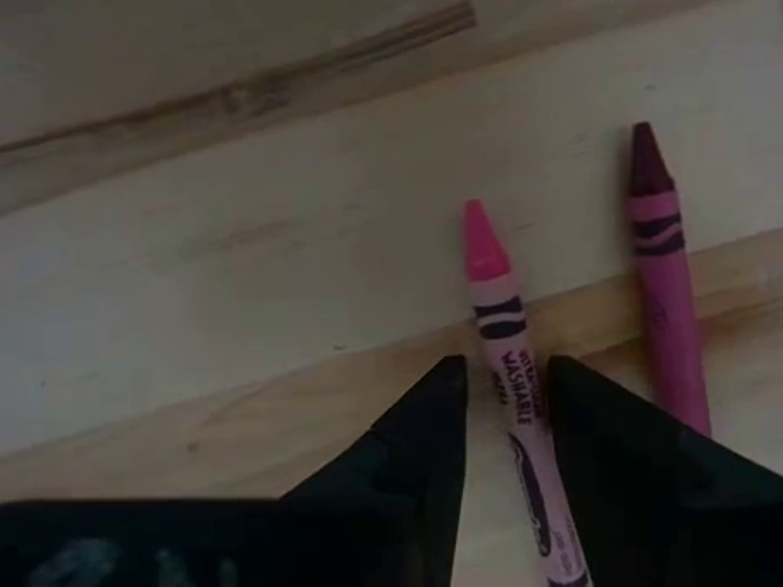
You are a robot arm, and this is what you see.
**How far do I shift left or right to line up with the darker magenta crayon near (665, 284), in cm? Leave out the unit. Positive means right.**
2.5

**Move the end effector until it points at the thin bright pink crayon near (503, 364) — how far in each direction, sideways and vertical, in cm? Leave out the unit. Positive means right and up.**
(-0.3, 0.7)

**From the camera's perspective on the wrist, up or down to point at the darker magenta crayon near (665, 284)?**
up

